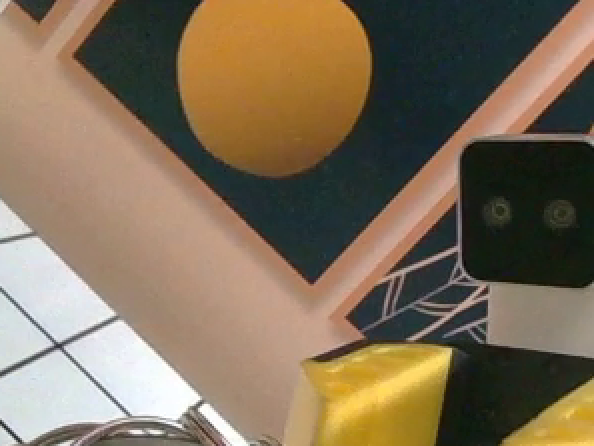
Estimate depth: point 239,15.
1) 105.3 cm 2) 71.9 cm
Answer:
2
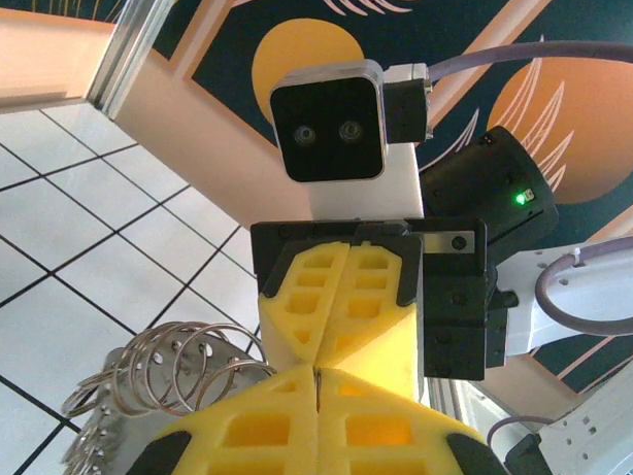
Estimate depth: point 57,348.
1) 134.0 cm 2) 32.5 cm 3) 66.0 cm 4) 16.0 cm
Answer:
2
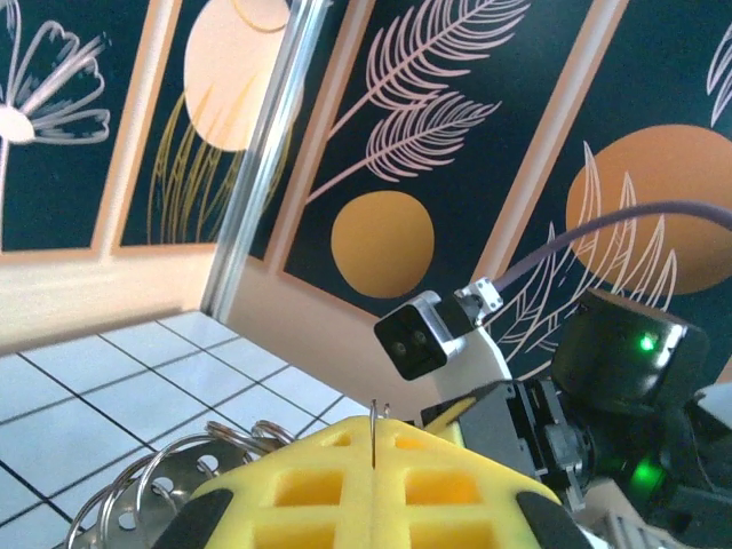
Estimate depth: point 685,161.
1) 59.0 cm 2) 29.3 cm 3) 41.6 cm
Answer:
1
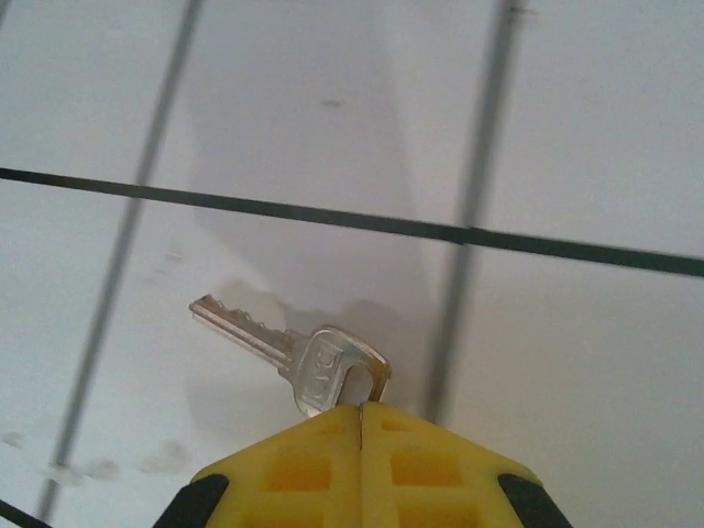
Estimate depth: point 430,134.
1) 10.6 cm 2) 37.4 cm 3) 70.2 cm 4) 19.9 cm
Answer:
1
